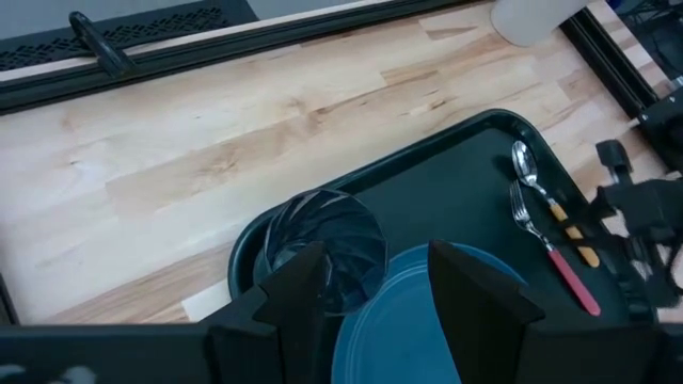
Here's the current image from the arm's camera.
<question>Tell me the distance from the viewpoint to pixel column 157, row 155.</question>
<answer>34.4 cm</answer>
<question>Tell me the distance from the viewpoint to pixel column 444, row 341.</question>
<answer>36.2 cm</answer>
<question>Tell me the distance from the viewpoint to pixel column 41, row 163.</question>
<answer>31.2 cm</answer>
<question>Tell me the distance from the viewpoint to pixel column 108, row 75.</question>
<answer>34.2 cm</answer>
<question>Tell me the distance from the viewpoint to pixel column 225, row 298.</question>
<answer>31.9 cm</answer>
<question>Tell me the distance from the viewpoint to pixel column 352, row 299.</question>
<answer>24.3 cm</answer>
